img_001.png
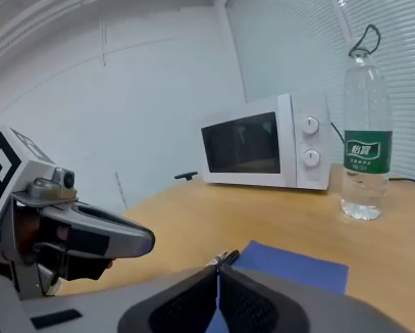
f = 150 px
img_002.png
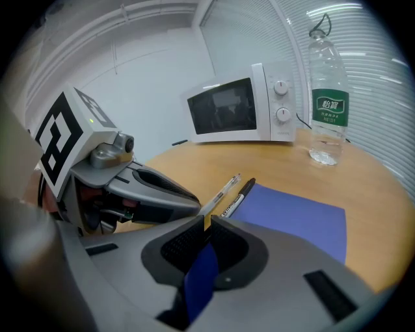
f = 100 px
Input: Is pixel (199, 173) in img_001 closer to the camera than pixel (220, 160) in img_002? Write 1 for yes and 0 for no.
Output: 0
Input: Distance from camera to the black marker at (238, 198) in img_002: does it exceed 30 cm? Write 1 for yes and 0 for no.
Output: 0
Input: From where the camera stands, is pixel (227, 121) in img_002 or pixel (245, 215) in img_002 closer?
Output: Pixel (245, 215) in img_002.
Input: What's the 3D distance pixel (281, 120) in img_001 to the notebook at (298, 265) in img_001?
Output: Around 31.6 cm.
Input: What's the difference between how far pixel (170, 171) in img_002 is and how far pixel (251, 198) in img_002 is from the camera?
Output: Around 16.0 cm.
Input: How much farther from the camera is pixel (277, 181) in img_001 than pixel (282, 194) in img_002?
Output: 26.9 cm.
